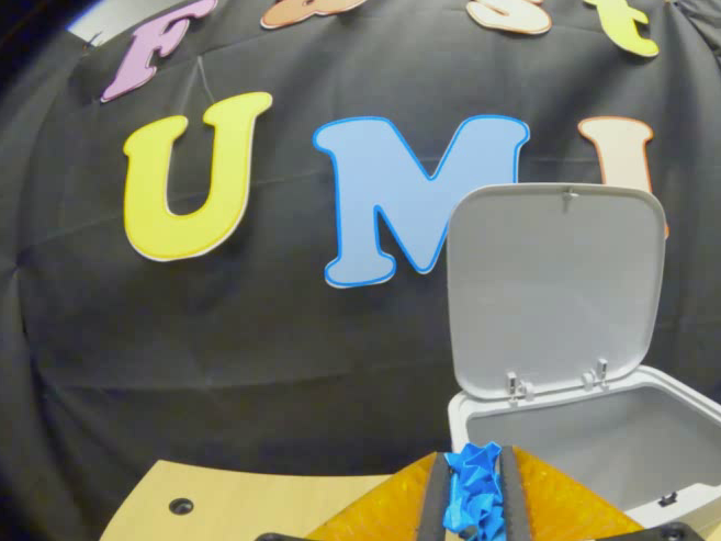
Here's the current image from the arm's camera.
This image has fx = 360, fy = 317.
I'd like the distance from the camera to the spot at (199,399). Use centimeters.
approx. 61.5 cm
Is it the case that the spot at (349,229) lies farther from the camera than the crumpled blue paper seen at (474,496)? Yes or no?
yes
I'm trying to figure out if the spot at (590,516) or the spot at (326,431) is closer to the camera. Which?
the spot at (590,516)
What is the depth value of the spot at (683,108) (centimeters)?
approx. 52.9 cm
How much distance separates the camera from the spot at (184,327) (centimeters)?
approx. 61.2 cm
